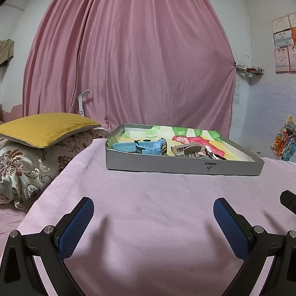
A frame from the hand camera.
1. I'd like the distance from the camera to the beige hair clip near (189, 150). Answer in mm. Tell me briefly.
Close to 245mm.
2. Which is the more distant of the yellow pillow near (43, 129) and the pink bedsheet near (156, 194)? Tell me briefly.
I think the yellow pillow.
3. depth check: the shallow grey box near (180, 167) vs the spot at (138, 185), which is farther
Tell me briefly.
The farther one is the shallow grey box near (180, 167).
